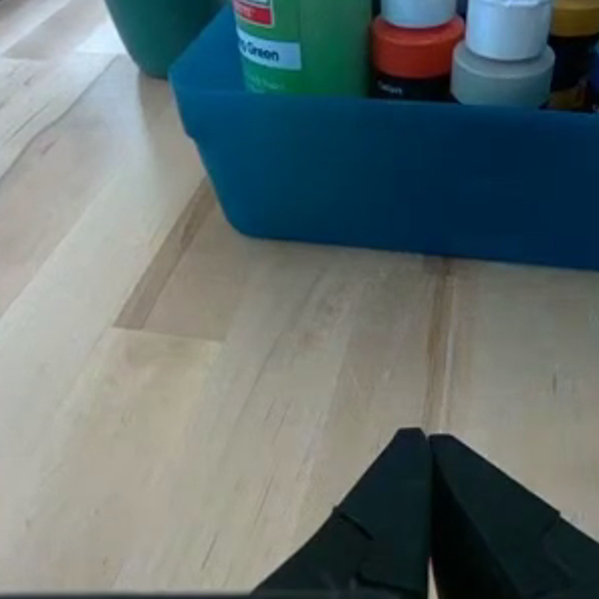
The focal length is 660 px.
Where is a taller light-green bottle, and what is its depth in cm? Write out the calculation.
Pixel: (305, 15)
Opposite edges: (238, 36), (368, 36)
Size in the image = 368 - 238 = 130 px
True size ≈ 4.5 cm
Distance from the camera = focal length · true size / size in the image = 660 · 4.5 / 130 = 22.8 cm
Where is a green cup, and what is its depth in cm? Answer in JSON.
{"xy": [166, 7], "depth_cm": 35.1}
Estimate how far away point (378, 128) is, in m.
0.218
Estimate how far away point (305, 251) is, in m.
0.269
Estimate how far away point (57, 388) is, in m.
0.224
